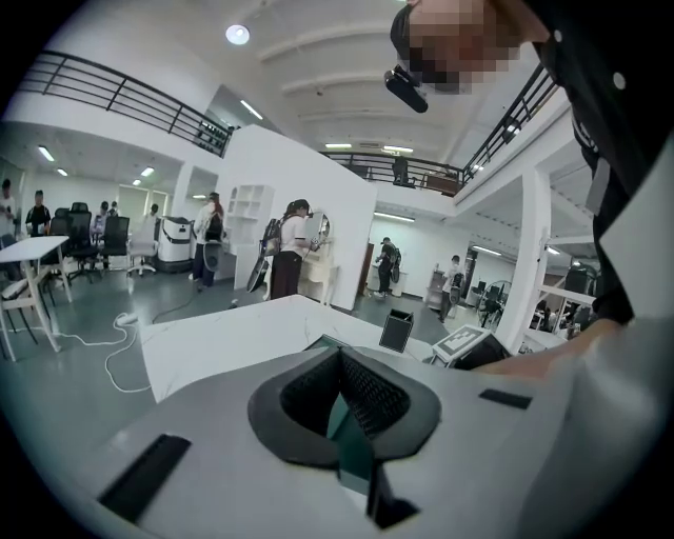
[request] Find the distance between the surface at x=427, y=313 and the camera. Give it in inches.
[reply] Roughly 131.6 inches.
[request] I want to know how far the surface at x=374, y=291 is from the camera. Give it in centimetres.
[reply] Estimated at 432.8 centimetres.
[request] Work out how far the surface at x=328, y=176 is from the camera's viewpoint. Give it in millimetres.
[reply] The surface at x=328, y=176 sits about 2363 millimetres away.
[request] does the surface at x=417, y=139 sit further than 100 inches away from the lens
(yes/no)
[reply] Yes.
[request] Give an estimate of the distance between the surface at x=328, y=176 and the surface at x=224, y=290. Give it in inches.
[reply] 97.6 inches
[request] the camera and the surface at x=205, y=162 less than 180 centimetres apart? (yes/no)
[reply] No.
